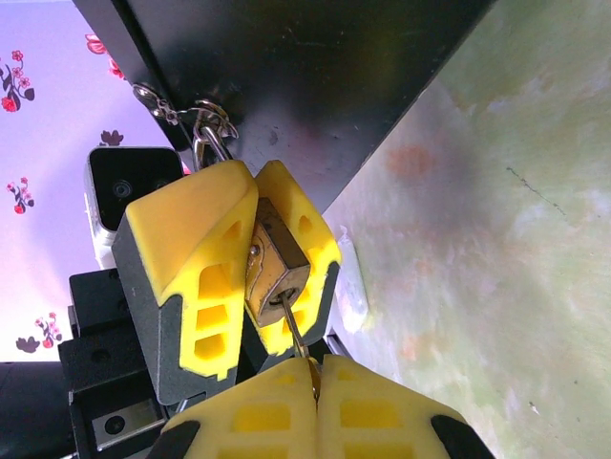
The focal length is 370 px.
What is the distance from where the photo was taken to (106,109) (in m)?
0.728

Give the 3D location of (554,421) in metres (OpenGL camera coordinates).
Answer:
(0.104, -0.081, -0.155)

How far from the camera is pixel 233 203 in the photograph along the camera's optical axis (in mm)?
94

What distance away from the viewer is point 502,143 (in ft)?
0.558

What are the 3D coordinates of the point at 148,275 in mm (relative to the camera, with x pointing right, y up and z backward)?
(-42, -12, -97)

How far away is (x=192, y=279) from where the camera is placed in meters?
0.094

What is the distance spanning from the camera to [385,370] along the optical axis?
15.44 inches

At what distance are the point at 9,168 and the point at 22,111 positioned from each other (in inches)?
4.47

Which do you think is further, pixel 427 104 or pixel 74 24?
pixel 74 24

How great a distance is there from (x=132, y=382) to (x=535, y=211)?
17.1 centimetres

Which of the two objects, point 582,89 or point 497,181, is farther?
point 497,181

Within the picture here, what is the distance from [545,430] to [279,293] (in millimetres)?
146

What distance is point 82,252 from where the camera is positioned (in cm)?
72.5

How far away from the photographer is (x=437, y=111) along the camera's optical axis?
0.226 m

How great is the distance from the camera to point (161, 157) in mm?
181

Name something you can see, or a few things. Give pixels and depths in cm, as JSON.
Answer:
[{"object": "brass padlock", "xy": [275, 261], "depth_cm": 9.5}, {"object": "thin key", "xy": [294, 330], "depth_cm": 10.5}]

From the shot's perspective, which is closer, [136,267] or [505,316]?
[136,267]

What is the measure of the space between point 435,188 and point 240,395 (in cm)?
20.3
